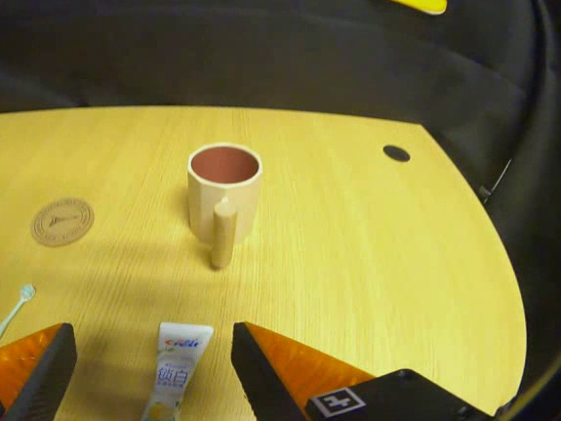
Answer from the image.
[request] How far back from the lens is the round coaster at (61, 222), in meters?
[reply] I'd say 0.332 meters.
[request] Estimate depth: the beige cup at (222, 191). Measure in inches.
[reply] Approximately 10.9 inches.
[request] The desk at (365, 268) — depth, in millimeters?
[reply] Approximately 359 millimeters.
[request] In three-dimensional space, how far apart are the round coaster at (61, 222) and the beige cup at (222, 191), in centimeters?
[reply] 23.5 centimeters
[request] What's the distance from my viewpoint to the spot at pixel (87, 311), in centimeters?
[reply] 25.7 centimeters, roughly.
